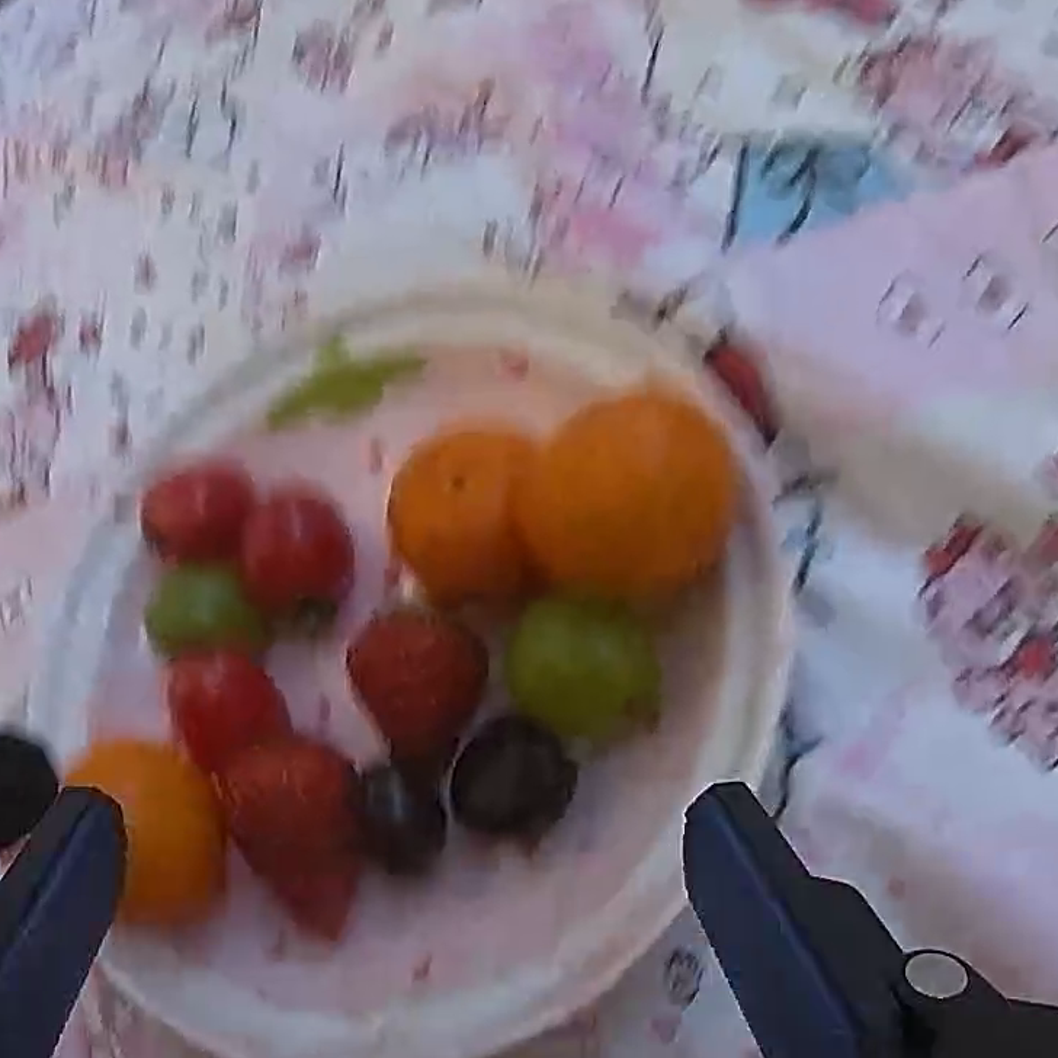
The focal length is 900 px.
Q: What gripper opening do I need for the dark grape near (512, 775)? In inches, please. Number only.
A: 1.0
